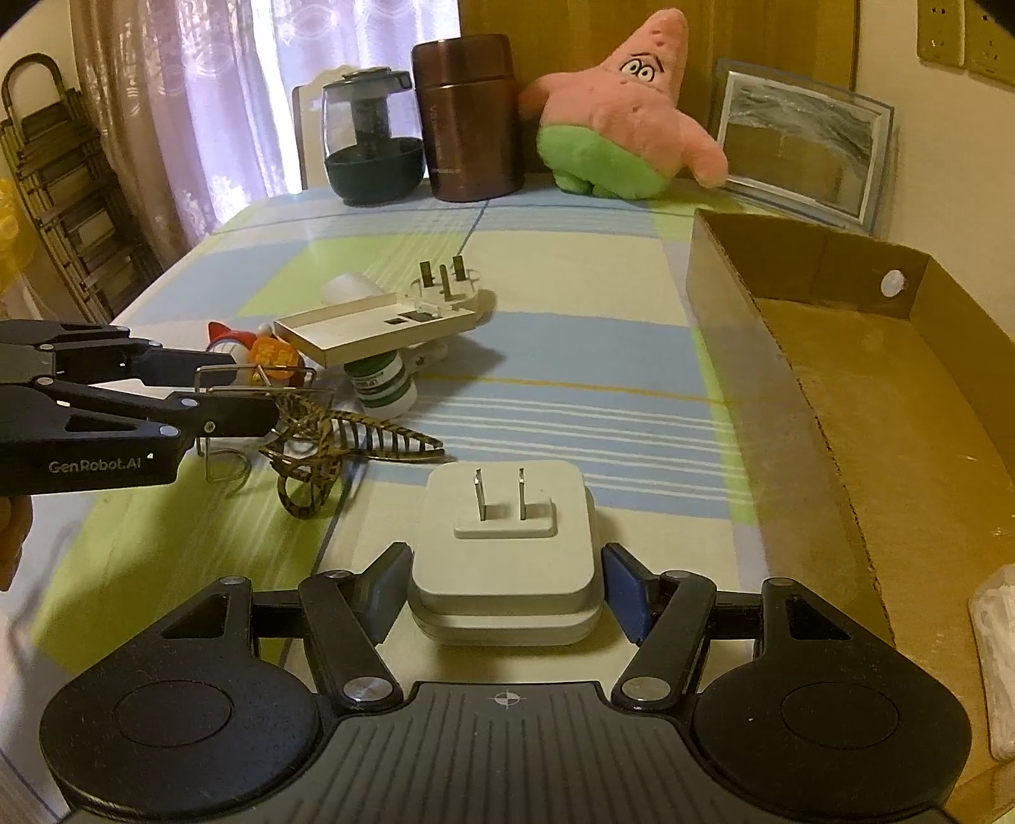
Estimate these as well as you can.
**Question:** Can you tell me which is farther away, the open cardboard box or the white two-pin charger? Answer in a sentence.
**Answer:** When the open cardboard box and the white two-pin charger are compared by camera distance, the farther is the open cardboard box.

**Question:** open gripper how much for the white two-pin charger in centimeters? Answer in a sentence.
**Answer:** The white two-pin charger is roughly 5.1 centimeters across.

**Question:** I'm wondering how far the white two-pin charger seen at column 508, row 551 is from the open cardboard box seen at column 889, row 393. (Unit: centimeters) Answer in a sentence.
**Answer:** The actual distance between the open cardboard box and the white two-pin charger is close to 26.8 centimeters.

